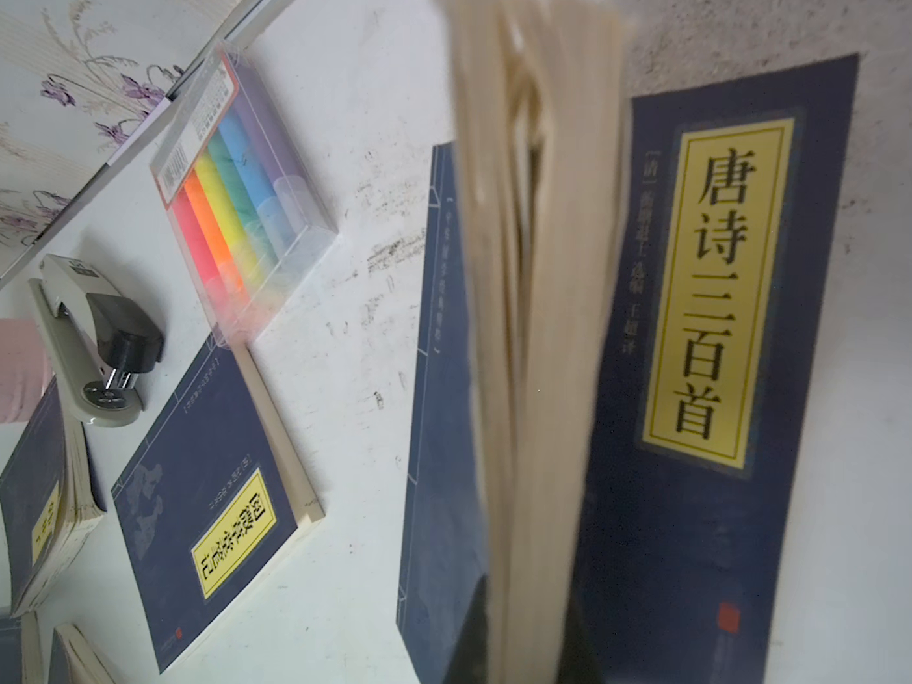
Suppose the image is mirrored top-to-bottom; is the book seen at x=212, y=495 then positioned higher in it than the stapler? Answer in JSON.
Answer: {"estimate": "yes"}
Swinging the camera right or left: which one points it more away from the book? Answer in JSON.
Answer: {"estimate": "right"}
